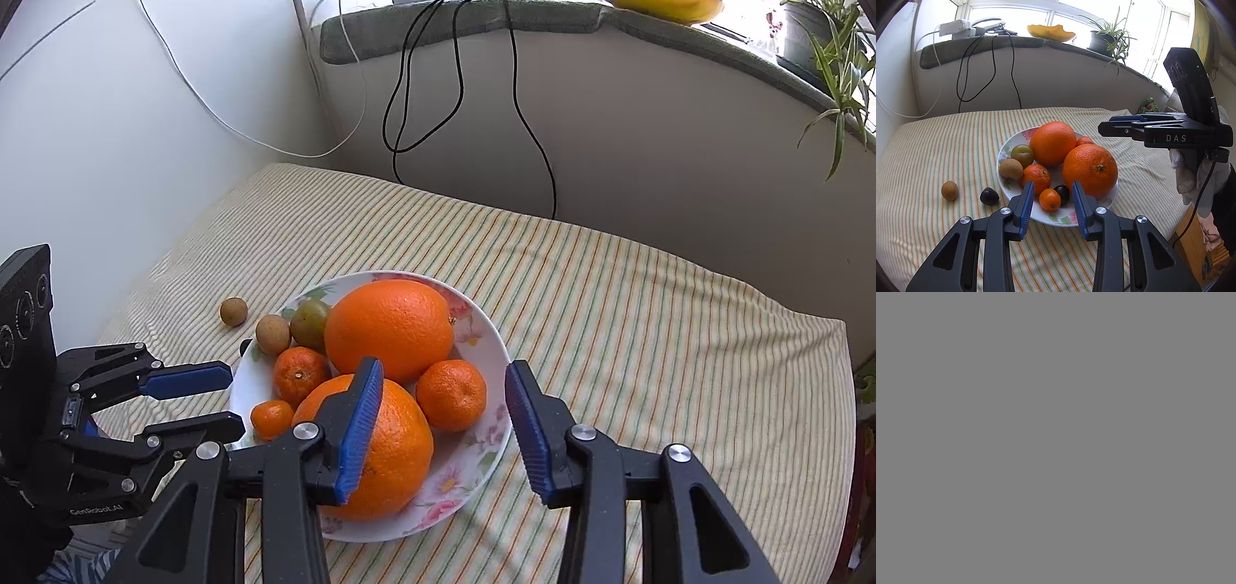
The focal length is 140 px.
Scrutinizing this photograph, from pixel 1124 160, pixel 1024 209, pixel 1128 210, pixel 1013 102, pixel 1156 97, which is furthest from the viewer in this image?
pixel 1156 97

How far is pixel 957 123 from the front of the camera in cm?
25.3

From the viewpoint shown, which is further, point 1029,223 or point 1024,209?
point 1029,223

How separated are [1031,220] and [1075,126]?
244 millimetres

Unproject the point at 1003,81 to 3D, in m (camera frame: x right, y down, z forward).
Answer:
(-0.163, -0.223, 0.393)

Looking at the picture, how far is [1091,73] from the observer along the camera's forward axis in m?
0.491

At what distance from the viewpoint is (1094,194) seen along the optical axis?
5.94 inches

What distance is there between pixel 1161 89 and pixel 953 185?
120.1cm

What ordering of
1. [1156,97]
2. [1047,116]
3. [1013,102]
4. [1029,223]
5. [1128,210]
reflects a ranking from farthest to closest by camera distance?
[1156,97] > [1013,102] > [1047,116] > [1128,210] > [1029,223]

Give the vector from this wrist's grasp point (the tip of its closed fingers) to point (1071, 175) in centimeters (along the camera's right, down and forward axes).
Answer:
(2.2, -0.5, 2.8)

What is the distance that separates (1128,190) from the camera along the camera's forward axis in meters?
0.216

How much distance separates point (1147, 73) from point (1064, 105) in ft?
6.382

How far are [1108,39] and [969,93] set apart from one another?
21.50 inches

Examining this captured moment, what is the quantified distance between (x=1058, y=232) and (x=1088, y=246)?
43mm

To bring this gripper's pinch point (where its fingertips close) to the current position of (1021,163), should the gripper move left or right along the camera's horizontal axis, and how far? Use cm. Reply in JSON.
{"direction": "left", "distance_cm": 4.0}

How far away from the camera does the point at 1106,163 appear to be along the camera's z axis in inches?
6.05

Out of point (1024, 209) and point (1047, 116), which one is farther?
point (1047, 116)

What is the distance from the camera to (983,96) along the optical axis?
1.297ft

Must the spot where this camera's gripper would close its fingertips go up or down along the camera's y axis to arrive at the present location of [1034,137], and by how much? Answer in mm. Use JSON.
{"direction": "up", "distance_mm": 52}

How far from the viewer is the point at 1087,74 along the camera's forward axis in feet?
1.609

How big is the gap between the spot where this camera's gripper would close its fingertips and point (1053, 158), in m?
0.061

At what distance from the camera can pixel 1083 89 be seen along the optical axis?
1.764 ft

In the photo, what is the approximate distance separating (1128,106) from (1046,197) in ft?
2.627

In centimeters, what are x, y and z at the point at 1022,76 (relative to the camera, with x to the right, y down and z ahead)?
(-10.3, -24.4, 41.1)

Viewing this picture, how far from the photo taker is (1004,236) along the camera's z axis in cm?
5.8

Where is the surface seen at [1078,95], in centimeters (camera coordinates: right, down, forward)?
(10.9, -22.9, 55.1)
